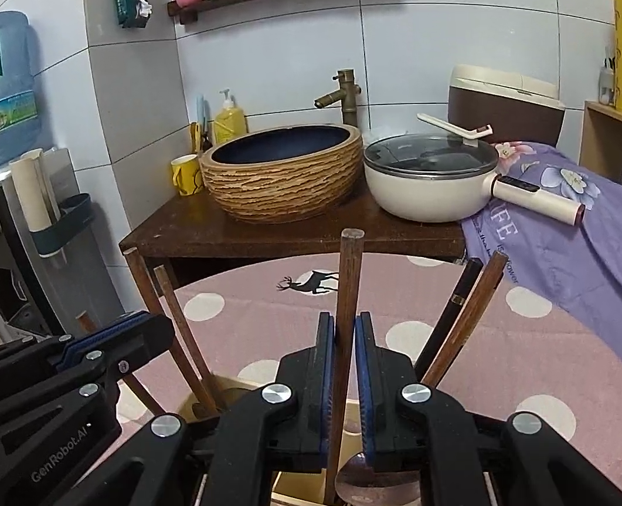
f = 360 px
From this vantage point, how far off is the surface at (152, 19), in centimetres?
82.5 centimetres
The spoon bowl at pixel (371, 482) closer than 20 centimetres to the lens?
yes
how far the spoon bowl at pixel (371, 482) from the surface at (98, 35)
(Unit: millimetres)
974 millimetres
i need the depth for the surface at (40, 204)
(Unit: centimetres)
62.9 centimetres
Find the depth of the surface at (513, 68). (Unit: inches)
32.1 inches
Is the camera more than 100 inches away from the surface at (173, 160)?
no
